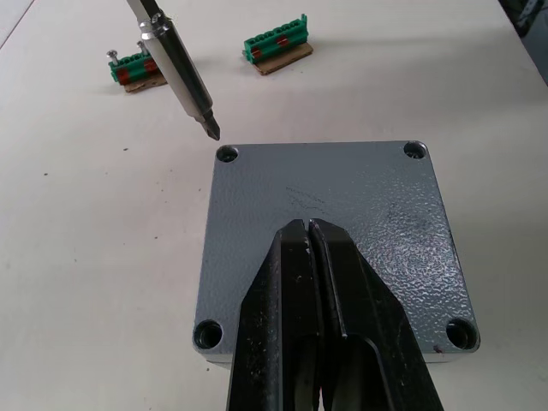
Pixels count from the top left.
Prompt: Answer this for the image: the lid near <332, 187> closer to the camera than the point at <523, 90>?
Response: Yes

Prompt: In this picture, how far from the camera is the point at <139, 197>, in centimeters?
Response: 18.5 centimeters

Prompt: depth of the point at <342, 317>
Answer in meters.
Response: 0.061 meters

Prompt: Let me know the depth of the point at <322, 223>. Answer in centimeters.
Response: 10.0 centimeters

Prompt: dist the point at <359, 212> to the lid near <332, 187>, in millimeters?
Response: 12 millimeters

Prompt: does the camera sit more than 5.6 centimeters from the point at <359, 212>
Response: Yes

